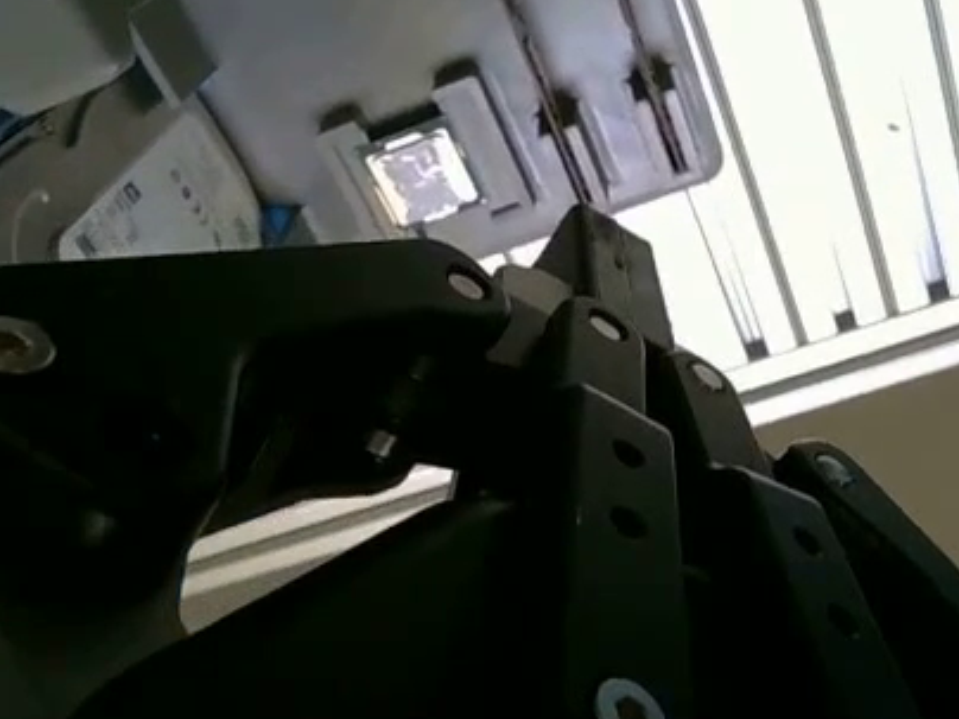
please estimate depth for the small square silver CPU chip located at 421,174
0.344m
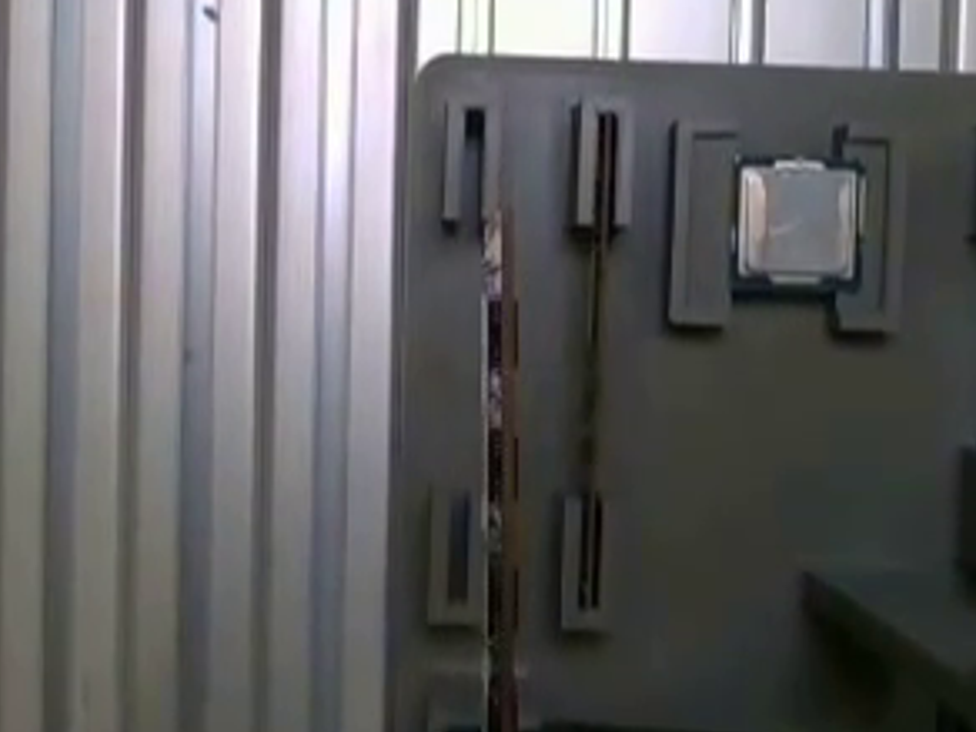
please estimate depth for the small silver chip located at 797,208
0.364m
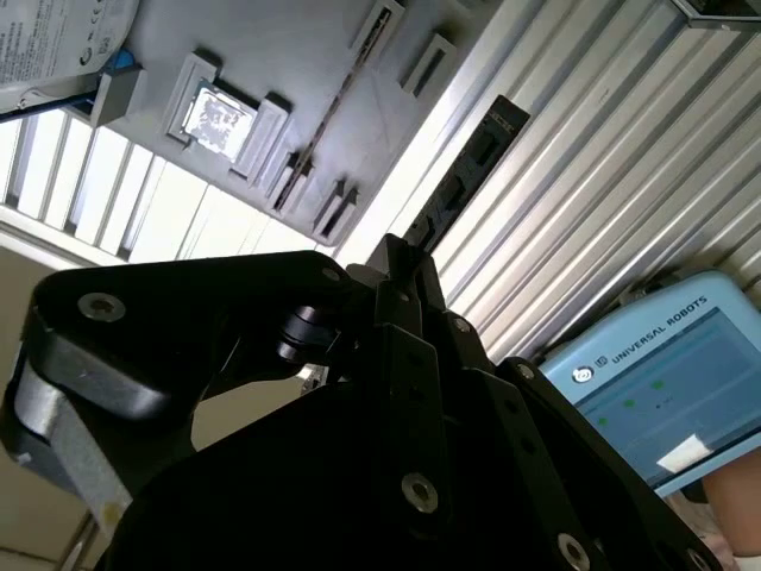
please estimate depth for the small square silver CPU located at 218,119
0.288m
